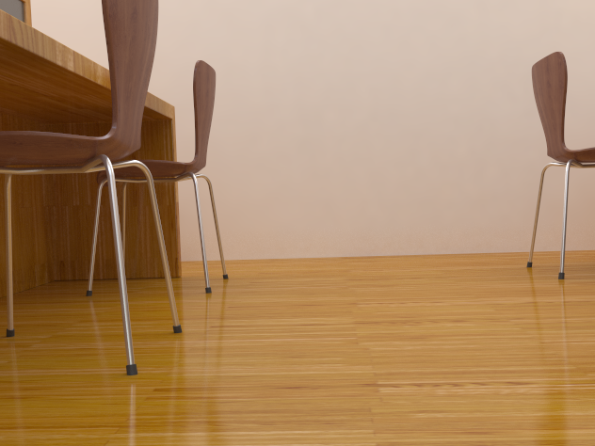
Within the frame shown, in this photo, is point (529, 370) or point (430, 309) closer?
point (529, 370)

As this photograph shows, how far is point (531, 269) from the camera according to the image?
2.87 meters

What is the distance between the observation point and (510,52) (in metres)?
3.63

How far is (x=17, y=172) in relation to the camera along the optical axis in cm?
152

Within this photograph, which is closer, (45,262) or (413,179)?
(45,262)

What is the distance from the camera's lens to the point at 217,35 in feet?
12.1

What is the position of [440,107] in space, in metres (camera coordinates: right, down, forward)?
(0.62, -0.50, 3.65)

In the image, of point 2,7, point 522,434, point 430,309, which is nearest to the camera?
point 522,434

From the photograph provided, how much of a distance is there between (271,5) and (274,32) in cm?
12

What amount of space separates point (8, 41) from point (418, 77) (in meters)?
2.45

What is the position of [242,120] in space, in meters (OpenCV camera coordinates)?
(-0.24, -0.45, 3.69)

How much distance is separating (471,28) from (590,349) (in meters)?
2.45

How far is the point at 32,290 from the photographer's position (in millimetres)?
2676

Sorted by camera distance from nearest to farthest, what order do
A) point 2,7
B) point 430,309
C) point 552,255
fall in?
1. point 430,309
2. point 2,7
3. point 552,255

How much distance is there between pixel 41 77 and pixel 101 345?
64 cm

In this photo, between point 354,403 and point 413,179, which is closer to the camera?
point 354,403

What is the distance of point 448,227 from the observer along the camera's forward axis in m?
3.67

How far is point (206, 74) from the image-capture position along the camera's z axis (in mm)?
2540

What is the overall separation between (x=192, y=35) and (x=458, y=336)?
245cm

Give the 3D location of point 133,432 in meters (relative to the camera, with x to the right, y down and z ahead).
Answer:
(-0.20, 0.25, 1.00)

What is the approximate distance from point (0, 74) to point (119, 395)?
914 mm

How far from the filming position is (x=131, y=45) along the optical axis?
1452 millimetres

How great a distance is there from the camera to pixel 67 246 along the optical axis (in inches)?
117
